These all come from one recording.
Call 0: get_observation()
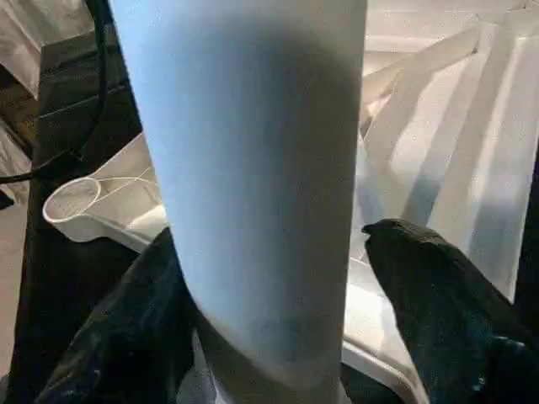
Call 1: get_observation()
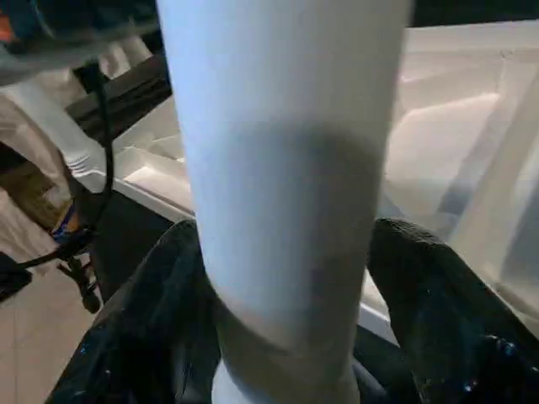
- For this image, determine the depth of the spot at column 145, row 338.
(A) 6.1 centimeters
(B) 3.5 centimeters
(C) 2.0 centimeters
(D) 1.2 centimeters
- A
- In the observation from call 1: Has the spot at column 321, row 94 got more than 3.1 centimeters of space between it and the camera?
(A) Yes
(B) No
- A
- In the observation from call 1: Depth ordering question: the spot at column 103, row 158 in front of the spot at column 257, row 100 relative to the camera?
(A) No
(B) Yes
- A
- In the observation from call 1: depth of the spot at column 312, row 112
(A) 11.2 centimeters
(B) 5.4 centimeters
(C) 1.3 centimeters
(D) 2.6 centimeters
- B
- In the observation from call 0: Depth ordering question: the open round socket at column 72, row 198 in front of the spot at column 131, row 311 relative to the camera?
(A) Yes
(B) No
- B
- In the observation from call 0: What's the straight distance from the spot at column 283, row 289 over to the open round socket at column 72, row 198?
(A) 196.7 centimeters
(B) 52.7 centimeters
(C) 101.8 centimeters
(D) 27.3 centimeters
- D
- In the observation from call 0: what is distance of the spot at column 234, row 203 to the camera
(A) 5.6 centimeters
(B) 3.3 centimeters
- A
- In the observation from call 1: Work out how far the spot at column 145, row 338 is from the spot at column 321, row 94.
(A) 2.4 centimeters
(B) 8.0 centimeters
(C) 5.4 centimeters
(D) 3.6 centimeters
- C
